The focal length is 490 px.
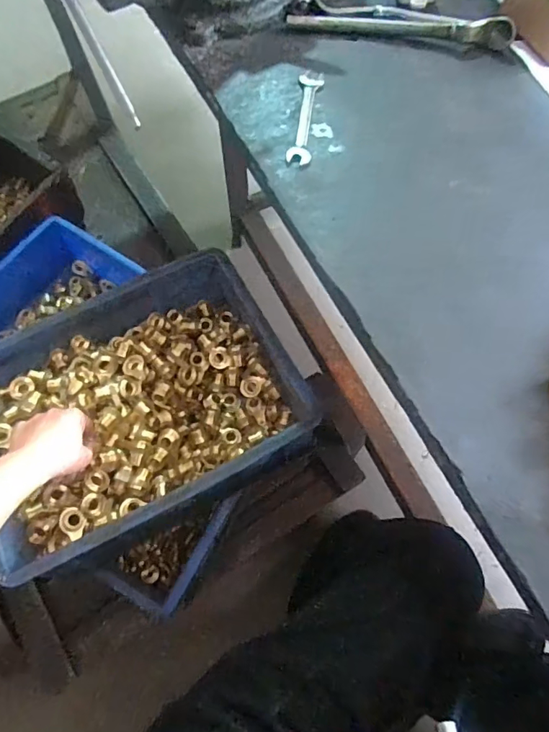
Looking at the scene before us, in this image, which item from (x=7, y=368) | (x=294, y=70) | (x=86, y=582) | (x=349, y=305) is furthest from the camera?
(x=86, y=582)

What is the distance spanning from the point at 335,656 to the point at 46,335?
1.793 ft

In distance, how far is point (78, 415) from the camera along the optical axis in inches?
21.91

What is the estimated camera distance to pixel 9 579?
1.753 feet

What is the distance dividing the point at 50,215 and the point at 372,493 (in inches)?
31.77

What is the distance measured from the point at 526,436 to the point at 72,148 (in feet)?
3.759

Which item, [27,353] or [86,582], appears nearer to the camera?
[27,353]

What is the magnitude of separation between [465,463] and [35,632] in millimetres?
735

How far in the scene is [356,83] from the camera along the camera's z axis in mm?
592

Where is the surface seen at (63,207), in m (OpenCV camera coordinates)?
(-0.418, -0.314, 0.978)

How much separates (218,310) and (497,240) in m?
0.418

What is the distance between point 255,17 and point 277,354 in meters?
0.422

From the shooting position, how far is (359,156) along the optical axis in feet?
1.805

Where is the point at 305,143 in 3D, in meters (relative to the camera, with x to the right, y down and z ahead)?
(0.035, -0.252, 0.559)

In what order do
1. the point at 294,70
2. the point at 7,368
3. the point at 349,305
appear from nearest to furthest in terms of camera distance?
1. the point at 349,305
2. the point at 294,70
3. the point at 7,368

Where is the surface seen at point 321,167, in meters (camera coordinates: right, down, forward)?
(0.052, -0.218, 0.543)

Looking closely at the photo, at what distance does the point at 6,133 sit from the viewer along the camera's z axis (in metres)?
1.057

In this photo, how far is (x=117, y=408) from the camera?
64.8cm

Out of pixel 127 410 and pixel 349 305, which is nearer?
pixel 349 305

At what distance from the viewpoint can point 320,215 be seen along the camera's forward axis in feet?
1.700

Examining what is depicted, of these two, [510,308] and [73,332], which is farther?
[73,332]

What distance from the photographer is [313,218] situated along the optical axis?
1.694ft

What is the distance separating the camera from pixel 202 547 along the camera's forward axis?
0.684 metres
